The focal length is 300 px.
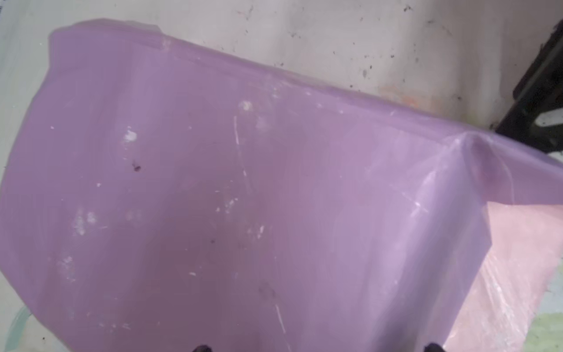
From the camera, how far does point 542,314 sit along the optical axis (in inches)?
4.97

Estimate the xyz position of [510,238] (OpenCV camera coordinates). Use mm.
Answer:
(117, 30, 137)

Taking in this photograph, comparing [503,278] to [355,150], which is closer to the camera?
[355,150]

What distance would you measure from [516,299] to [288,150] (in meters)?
0.134

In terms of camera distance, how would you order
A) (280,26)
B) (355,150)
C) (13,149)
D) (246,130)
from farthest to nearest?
(280,26)
(13,149)
(246,130)
(355,150)

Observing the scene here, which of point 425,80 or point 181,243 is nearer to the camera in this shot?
point 181,243

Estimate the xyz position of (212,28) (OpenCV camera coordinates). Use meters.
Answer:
(-0.049, -0.103, 0.239)

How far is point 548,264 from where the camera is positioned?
0.128 metres

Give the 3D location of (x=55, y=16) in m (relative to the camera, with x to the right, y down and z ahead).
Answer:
(-0.210, -0.139, 0.320)

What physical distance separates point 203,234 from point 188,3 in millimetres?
200

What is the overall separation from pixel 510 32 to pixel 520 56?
0.014 m

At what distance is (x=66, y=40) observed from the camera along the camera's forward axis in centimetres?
17.7

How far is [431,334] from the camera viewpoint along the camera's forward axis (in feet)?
0.404

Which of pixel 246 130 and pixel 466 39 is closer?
pixel 246 130

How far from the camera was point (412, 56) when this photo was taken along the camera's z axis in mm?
173

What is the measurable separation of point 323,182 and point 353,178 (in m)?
0.011

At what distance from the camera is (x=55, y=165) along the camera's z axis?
0.167 meters

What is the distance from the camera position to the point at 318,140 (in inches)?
3.98

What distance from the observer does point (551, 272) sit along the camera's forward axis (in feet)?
0.418

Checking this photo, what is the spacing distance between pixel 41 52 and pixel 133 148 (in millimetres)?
255

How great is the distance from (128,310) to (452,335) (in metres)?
0.155

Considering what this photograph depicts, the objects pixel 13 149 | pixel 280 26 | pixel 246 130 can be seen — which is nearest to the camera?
pixel 246 130

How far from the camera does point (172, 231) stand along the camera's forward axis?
0.427 ft
